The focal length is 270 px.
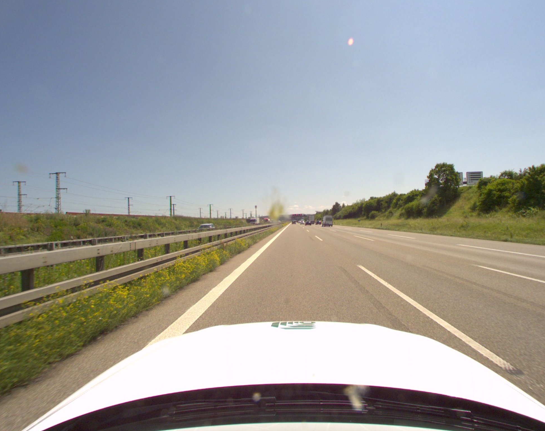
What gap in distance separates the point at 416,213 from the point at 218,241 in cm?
5162

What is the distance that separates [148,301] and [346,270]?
541 cm

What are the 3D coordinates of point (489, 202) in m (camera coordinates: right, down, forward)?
(27.90, -1.65, 33.16)

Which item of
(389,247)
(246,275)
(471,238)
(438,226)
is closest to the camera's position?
(246,275)

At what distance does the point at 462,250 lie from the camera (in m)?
12.3

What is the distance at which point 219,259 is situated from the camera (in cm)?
892

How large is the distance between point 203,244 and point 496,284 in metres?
8.45

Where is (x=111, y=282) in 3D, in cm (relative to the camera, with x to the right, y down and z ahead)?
(-265, 109, 466)

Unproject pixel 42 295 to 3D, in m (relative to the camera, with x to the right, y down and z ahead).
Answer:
(-2.84, 0.98, 3.56)

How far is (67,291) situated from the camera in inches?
158

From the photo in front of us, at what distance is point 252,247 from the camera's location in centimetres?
1609

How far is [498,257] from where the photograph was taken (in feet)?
32.5

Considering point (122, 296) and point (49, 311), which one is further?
point (122, 296)

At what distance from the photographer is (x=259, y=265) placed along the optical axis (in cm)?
945

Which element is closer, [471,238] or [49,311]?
[49,311]

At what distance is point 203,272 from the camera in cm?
748

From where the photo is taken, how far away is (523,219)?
76.4 feet

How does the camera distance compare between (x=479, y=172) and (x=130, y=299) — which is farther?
(x=479, y=172)

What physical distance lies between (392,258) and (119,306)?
31.2 feet

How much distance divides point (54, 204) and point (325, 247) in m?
61.8

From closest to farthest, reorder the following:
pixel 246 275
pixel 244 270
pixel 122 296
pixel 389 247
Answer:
1. pixel 122 296
2. pixel 246 275
3. pixel 244 270
4. pixel 389 247

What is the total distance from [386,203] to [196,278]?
3108 inches

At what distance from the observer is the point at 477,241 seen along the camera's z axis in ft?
56.0
